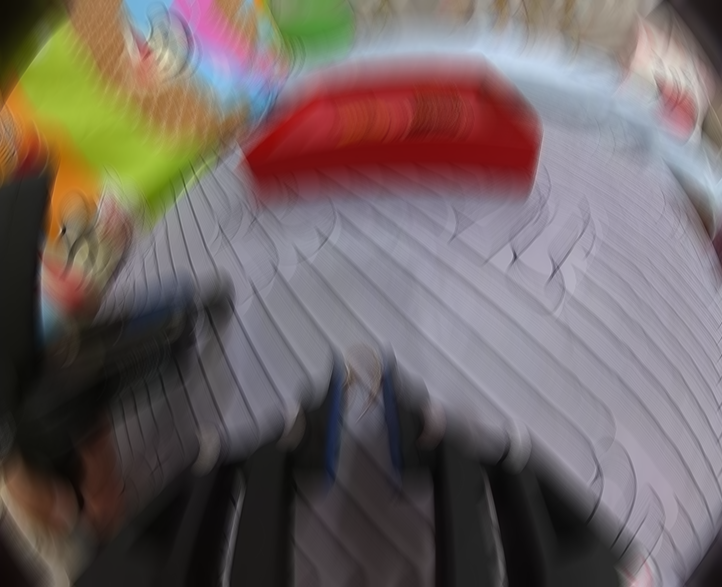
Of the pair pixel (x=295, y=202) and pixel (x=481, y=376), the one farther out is pixel (x=295, y=202).
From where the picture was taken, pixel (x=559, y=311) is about 12.3 cm away.
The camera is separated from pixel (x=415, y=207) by 18.4 cm.
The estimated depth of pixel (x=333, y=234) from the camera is 18.5 cm.
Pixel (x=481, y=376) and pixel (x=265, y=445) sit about 9.6 cm from each other.
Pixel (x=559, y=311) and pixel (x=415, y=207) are 11.6 cm apart.
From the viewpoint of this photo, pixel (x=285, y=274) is 17.6 cm away.
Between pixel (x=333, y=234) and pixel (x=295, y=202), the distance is 6.2 cm.
